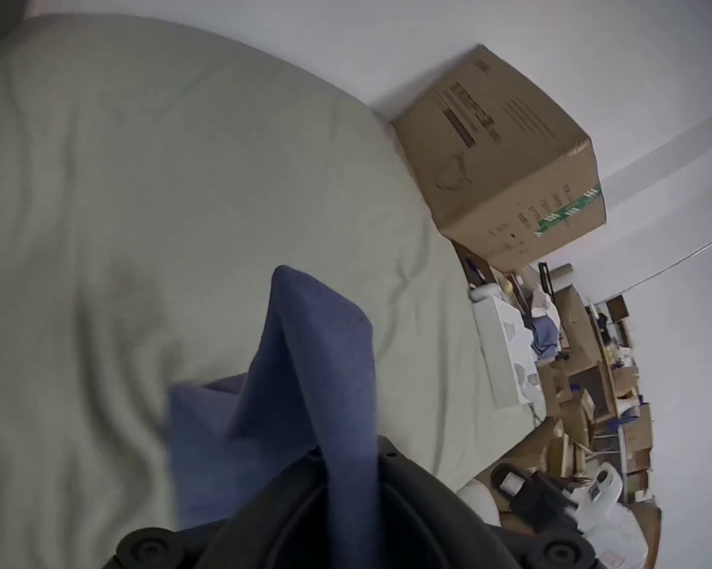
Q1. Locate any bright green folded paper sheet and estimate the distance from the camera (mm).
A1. I don't see any bright green folded paper sheet in this image.

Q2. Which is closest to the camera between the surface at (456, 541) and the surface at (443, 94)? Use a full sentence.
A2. Of the two, the surface at (456, 541) and the surface at (443, 94), the one nearest the camera is the surface at (456, 541).

